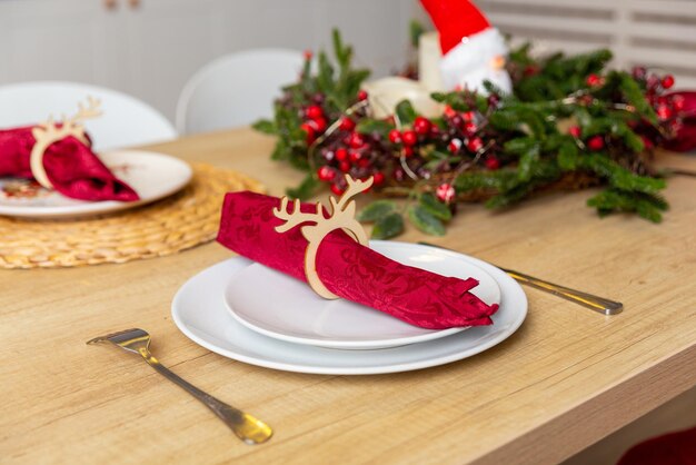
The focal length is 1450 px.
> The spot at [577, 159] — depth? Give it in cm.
144.1 cm
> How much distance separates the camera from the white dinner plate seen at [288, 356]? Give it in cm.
106.4 cm
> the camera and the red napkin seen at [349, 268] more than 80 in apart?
no
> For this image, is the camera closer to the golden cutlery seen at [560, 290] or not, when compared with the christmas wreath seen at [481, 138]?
yes
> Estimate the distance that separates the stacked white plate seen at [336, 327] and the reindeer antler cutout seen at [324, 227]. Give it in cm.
9.2 cm
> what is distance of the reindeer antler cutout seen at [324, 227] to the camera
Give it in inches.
45.1 in
